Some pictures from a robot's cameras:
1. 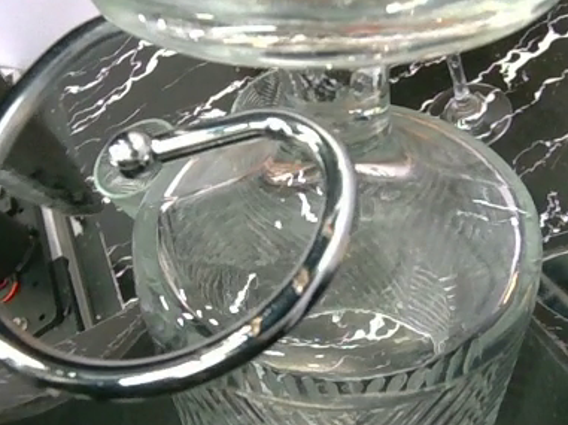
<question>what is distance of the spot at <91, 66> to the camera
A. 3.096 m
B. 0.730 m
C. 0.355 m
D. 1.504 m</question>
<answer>B.</answer>
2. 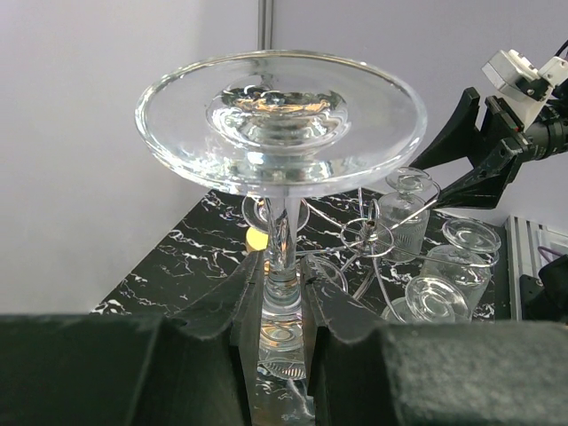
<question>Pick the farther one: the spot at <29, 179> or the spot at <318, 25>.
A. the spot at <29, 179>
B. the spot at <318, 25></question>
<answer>B.</answer>
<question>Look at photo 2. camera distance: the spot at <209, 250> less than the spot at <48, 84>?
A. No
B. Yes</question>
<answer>A.</answer>
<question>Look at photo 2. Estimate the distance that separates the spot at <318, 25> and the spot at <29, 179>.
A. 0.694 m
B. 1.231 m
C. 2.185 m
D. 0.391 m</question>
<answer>A.</answer>
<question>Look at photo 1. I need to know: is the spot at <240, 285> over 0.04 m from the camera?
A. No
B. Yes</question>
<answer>B.</answer>
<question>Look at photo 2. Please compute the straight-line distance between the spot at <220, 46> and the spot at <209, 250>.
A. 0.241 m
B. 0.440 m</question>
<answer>B.</answer>
